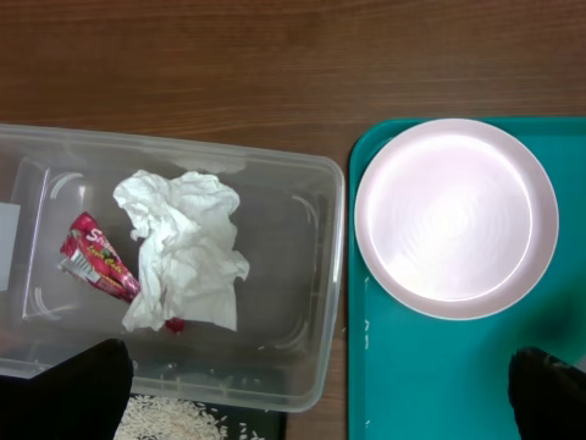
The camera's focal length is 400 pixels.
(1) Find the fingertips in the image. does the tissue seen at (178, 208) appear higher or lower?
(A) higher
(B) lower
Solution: A
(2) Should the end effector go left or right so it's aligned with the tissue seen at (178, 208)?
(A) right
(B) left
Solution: B
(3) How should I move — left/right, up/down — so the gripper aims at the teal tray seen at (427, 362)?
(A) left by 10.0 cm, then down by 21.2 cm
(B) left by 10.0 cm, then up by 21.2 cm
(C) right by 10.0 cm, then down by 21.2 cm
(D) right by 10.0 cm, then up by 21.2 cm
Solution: C
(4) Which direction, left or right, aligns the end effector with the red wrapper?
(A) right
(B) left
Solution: B
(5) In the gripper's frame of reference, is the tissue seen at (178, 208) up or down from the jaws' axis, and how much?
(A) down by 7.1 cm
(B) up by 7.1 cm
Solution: A
